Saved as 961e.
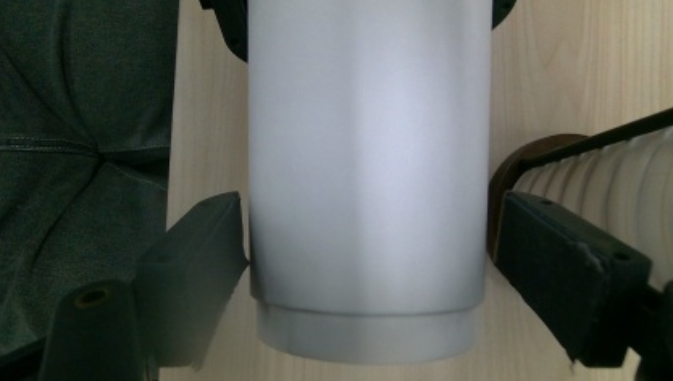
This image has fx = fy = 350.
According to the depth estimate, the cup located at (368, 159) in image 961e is 0.070 metres from the camera.
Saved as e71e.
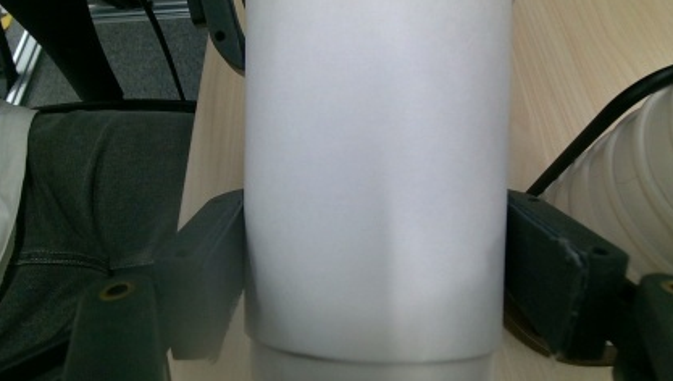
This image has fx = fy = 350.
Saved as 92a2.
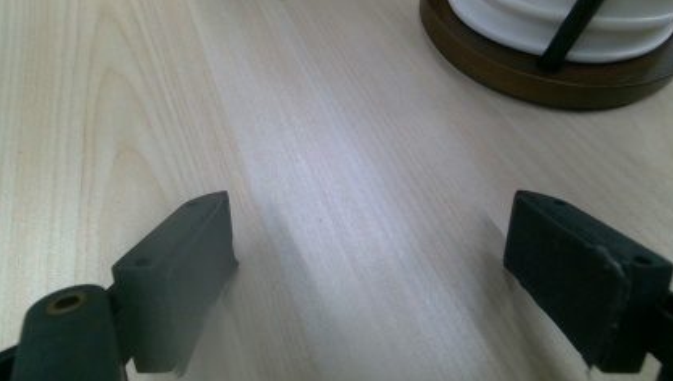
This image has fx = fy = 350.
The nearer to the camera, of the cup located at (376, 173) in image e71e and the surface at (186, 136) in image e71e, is the cup located at (376, 173) in image e71e.
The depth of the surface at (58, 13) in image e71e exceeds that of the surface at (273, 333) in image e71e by 0.324 metres.
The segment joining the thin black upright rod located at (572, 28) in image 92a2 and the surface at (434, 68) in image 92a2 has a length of 0.046 metres.
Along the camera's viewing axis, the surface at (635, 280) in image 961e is 0.062 metres out.
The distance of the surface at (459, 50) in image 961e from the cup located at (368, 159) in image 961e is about 0.030 metres.
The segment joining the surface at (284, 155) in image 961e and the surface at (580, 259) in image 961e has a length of 0.062 metres.
